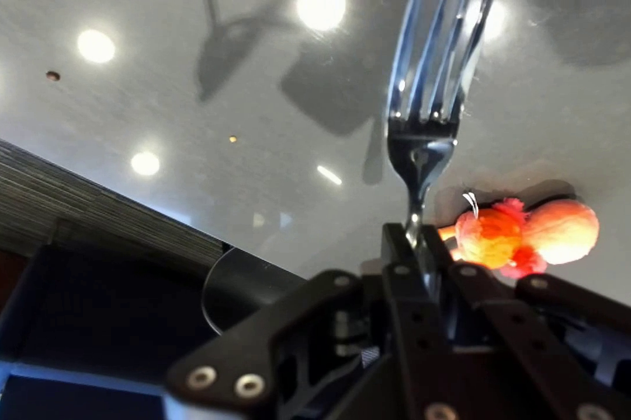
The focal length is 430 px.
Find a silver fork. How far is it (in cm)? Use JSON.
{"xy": [422, 118], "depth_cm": 14.8}
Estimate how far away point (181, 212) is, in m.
0.50
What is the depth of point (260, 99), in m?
0.40
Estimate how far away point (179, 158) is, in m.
0.44
